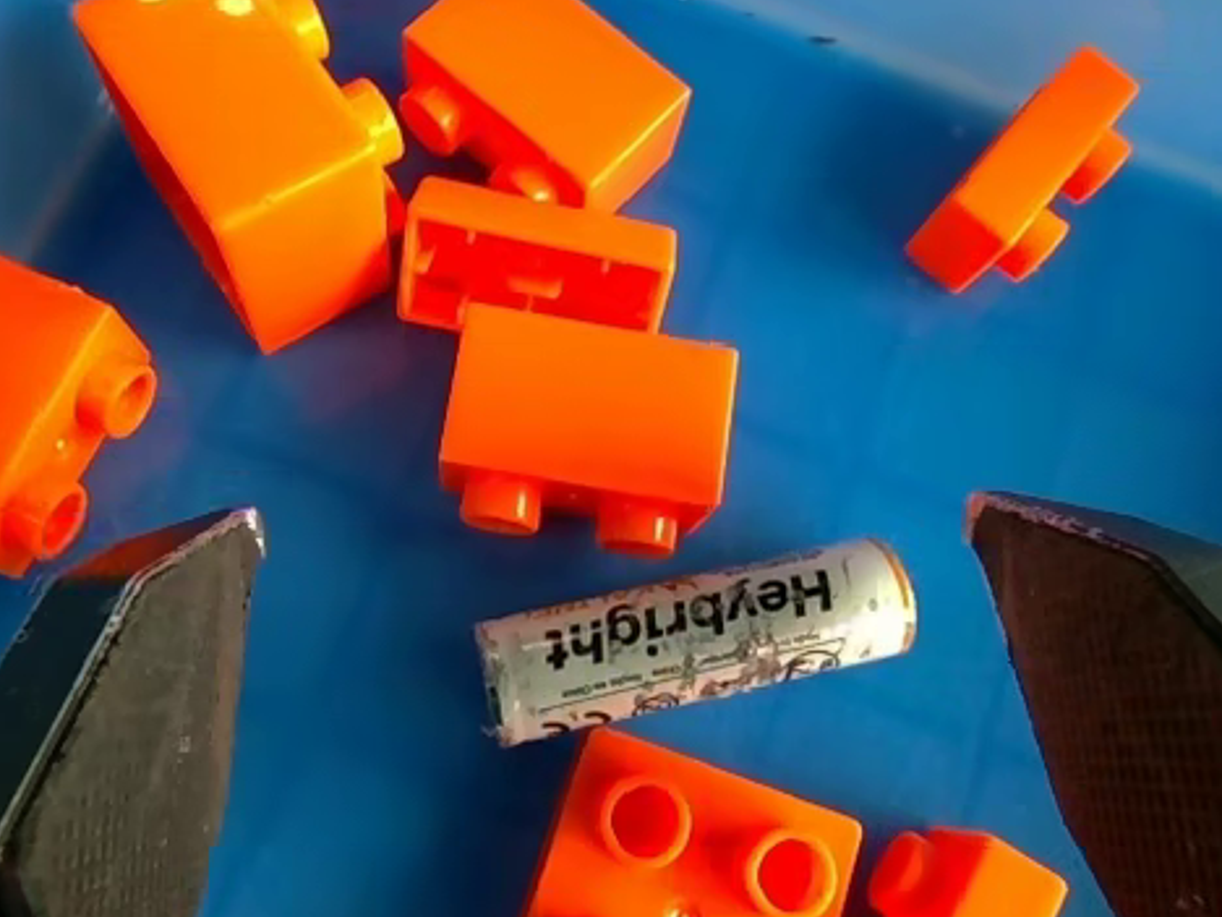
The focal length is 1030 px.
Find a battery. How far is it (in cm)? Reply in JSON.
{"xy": [695, 638], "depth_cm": 11.2}
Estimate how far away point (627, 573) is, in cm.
12.7
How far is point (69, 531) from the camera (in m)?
0.12
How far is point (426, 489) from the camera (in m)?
0.13
